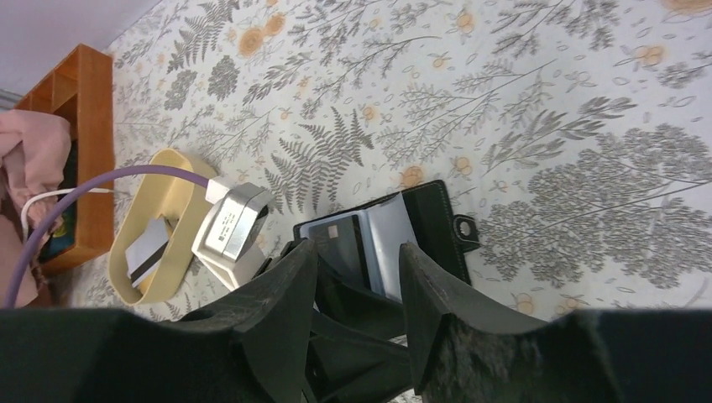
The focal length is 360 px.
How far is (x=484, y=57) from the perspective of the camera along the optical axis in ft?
0.99

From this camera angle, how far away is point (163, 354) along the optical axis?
41mm

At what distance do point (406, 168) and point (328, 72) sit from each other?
0.14 meters

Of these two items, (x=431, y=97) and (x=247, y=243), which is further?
(x=431, y=97)

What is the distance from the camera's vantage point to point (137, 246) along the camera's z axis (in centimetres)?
45.1

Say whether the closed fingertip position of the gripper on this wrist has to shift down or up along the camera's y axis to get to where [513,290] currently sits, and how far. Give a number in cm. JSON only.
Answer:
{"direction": "down", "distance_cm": 4.4}

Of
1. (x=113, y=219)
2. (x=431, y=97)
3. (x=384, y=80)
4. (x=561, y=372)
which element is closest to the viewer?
(x=561, y=372)

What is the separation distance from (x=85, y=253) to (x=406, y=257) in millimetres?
575

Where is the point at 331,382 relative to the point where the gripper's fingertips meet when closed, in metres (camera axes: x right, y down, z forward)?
(-0.017, 0.093, 0.077)

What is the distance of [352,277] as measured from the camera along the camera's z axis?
1.040 feet

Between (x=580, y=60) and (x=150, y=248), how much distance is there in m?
0.48

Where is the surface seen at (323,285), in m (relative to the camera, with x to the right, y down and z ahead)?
(-0.028, 0.062, 0.286)

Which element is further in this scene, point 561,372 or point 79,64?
point 79,64

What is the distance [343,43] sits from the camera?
379 mm

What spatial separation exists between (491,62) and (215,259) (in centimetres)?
26.1

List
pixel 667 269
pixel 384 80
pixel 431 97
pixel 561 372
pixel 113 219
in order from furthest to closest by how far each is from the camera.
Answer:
pixel 113 219 → pixel 384 80 → pixel 431 97 → pixel 667 269 → pixel 561 372

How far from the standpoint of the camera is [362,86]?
0.36m

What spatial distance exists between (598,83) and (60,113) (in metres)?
0.74

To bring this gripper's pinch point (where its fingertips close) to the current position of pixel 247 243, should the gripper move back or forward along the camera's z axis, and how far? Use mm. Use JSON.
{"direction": "forward", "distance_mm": 78}

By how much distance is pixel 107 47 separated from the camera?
0.64m

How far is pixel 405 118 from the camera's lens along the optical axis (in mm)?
331

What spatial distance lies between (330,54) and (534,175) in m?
0.24

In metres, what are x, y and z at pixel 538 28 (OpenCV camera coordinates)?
(0.142, -0.141, 0.286)

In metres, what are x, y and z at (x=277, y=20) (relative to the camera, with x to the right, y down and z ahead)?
(-0.099, -0.222, 0.433)

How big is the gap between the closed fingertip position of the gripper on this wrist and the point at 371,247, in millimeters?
169

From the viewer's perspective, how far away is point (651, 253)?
0.756 feet
